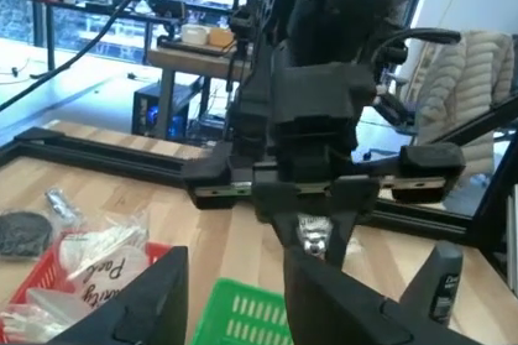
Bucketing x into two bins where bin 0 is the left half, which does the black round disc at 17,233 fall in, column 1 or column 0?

Column 0

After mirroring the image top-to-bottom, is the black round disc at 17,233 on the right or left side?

Left

